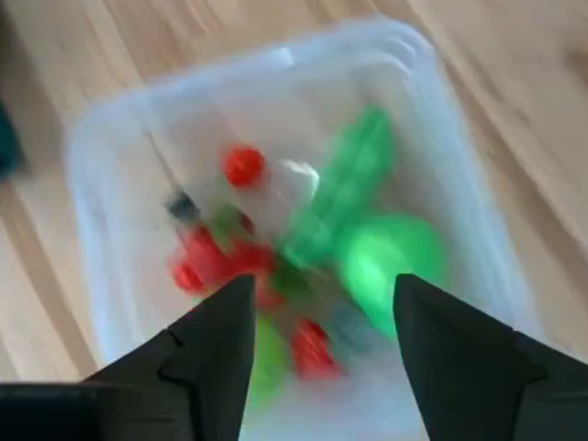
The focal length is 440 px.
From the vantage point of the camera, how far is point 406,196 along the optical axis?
0.248 m

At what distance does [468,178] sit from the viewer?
0.808ft

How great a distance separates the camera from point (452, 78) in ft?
0.843

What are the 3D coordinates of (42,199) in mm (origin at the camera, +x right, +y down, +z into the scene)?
(-152, -13, 265)

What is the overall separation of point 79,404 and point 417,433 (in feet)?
0.756

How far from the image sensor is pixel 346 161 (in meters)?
0.222

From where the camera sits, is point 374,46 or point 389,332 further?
point 374,46

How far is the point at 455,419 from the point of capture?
0.251ft

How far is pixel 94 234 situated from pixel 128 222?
0.022 meters

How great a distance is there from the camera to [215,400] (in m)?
0.068

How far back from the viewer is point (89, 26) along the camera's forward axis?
0.923 ft

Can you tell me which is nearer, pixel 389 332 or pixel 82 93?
pixel 389 332

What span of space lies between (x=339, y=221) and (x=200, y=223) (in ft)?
0.269

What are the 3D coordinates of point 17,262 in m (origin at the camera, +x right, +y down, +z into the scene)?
(-0.165, 0.025, 0.260)

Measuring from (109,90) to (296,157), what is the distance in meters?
0.125

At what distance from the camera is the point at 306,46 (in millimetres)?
267

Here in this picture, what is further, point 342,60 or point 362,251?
point 342,60

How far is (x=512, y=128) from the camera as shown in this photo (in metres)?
0.250

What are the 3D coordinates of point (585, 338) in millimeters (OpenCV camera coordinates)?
(153, 62, 228)

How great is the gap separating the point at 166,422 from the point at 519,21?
29.5 cm

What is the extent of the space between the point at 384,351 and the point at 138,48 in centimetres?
23.5
